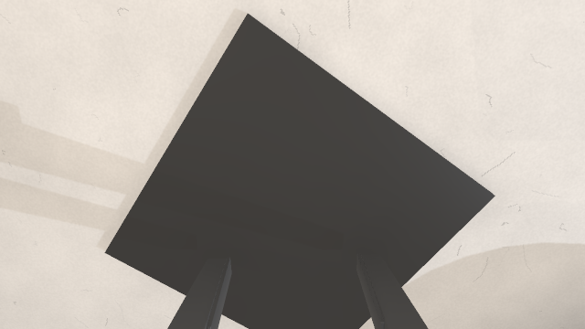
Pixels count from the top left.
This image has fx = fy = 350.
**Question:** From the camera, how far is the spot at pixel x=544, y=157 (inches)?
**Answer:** Looking through the camera, the spot at pixel x=544, y=157 is about 4.2 inches away.

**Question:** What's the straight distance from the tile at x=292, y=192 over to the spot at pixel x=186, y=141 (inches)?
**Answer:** The direct distance between the tile at x=292, y=192 and the spot at pixel x=186, y=141 works out to 1.4 inches.

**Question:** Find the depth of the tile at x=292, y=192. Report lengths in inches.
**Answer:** In this image, the depth of the tile at x=292, y=192 is roughly 4.4 inches.

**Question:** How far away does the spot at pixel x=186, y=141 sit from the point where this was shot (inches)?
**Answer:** In camera coordinates, the spot at pixel x=186, y=141 has a depth of 4.1 inches.

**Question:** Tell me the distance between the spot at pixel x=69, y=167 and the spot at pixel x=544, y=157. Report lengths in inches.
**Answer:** The 3D distance between the spot at pixel x=69, y=167 and the spot at pixel x=544, y=157 comes to 5.8 inches.

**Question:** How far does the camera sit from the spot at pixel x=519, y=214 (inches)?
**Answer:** The depth of the spot at pixel x=519, y=214 is 4.5 inches.

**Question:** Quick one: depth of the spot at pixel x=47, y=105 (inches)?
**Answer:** As far as I can tell, the spot at pixel x=47, y=105 is 4.1 inches from the camera.

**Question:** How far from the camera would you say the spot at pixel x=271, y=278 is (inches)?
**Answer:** The distance between the lens and the spot at pixel x=271, y=278 is 4.8 inches.

